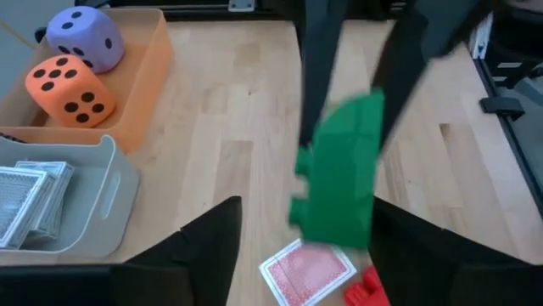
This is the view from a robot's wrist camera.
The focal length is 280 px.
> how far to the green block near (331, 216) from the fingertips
2.9 cm
